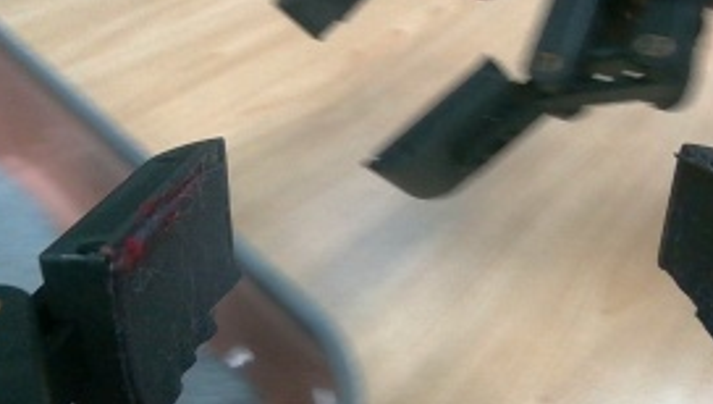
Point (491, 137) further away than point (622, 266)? no
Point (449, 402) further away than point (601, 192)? no
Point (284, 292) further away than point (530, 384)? no
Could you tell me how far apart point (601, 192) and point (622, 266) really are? 5.1 cm
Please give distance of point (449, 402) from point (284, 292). 10.9 cm
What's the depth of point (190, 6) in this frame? 41.7 cm
